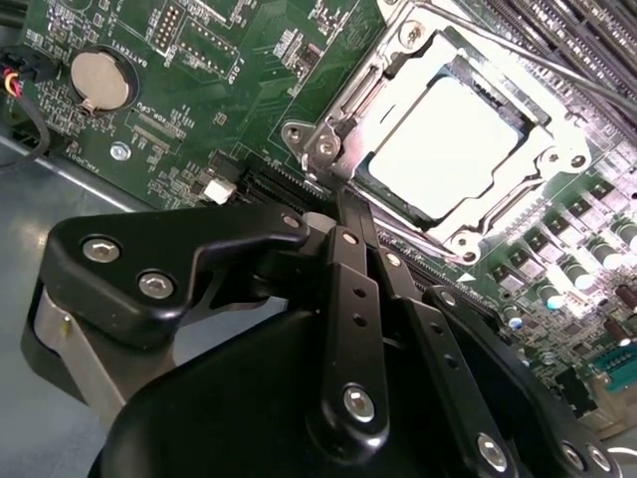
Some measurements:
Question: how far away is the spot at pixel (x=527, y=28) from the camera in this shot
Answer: Roughly 12.5 centimetres

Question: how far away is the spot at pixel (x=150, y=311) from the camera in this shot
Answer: Roughly 6.7 centimetres

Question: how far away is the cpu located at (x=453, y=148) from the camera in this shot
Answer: Roughly 14.2 centimetres

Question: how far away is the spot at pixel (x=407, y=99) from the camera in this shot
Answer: Roughly 13.4 centimetres

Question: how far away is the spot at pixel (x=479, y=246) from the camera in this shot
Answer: Roughly 17.3 centimetres

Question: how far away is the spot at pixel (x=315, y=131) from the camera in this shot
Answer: Roughly 14.4 centimetres

